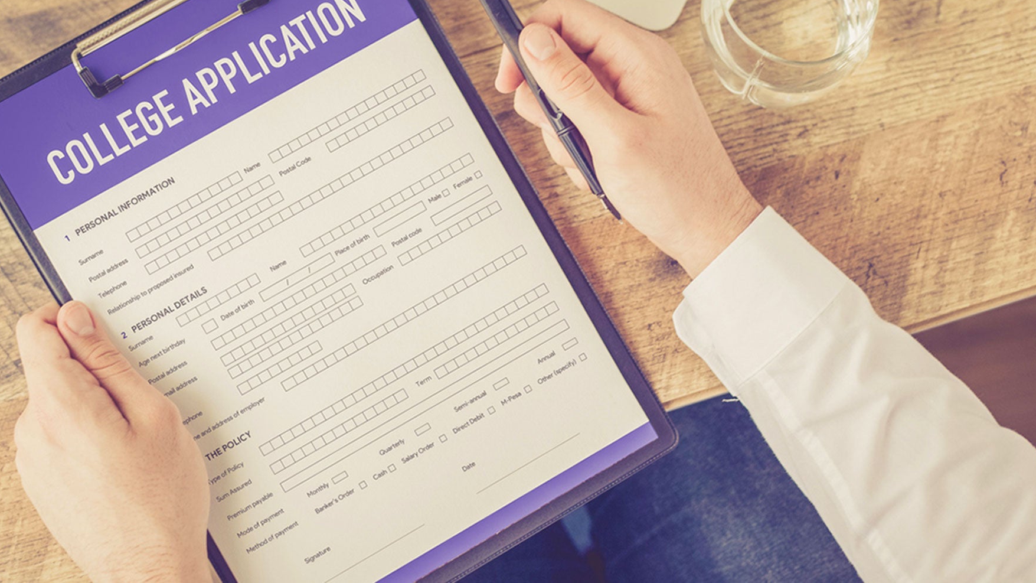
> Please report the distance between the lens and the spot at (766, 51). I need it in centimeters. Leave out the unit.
40.9
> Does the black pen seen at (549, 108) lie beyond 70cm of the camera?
No.
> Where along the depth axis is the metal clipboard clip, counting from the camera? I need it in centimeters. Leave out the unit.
38.8
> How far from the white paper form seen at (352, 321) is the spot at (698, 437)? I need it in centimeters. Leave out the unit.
26.1
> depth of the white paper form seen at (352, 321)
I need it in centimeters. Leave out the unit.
39.2
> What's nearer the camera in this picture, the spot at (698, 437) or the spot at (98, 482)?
spot at (98, 482)
